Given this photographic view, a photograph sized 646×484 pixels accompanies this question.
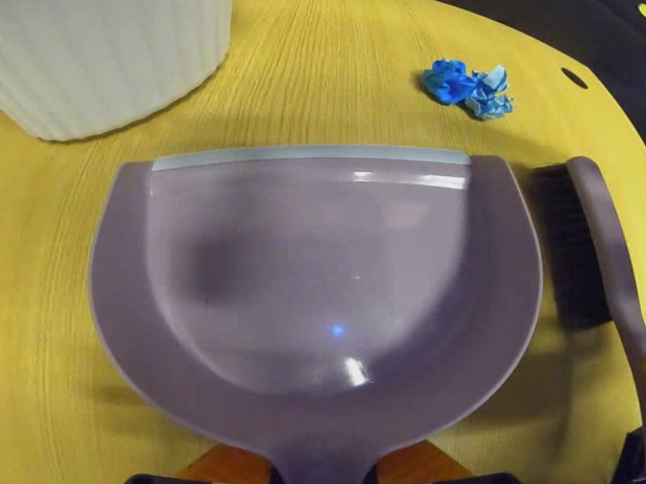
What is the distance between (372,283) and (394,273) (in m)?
0.010

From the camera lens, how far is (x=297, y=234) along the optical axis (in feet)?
0.450

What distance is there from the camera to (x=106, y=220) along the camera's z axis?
119 mm

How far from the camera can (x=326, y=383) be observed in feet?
0.386

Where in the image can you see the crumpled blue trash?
[463,86]

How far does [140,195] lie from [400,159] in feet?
0.384

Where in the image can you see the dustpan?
(311, 266)

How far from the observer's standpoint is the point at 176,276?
131 millimetres

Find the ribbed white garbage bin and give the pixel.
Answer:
[112,27]

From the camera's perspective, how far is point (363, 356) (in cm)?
12.3

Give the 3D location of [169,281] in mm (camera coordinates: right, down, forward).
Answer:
(-65, 17, 130)

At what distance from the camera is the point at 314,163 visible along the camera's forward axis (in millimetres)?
141

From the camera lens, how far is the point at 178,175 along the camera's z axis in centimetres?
14.1

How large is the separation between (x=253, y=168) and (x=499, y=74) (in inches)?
5.96

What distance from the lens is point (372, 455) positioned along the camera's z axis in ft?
0.275

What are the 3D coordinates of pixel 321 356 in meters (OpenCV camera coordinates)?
(-0.001, 0.050, 0.122)

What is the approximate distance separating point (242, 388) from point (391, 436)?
0.200 ft
